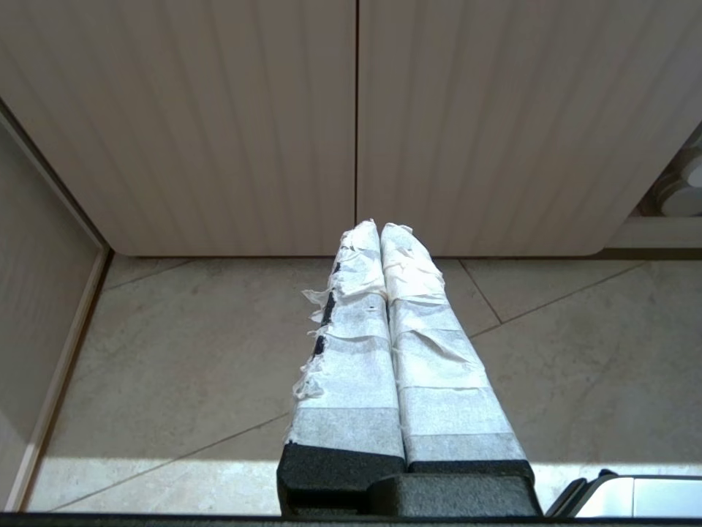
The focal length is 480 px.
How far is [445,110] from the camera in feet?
1.933

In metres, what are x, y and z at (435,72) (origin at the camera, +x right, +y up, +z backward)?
(0.095, 0.216, -0.545)

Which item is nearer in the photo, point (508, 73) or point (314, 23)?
point (314, 23)

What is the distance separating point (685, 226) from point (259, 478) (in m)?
0.824

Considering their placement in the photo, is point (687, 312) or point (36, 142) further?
point (687, 312)

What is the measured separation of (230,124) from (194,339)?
40.1cm

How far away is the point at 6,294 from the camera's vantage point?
2.144 feet

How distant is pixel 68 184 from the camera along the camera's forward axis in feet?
2.302

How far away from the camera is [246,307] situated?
0.864 meters

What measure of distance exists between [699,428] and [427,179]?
0.573 meters

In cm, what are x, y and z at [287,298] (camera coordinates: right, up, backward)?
(-11.7, -6.3, -87.6)

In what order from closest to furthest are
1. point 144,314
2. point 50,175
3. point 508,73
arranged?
point 508,73 → point 50,175 → point 144,314

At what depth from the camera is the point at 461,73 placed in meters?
0.546

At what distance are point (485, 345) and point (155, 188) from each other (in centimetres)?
59.3

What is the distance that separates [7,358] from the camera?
0.661 m

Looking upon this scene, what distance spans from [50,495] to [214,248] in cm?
45.3

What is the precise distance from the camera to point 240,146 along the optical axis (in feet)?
2.096

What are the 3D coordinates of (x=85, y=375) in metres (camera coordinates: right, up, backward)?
(-0.452, -0.189, -0.791)

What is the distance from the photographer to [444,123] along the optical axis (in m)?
0.607

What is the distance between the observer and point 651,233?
851 millimetres

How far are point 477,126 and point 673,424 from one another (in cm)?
56.1

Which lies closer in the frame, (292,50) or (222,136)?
(292,50)

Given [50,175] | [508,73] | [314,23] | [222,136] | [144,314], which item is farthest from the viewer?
[144,314]
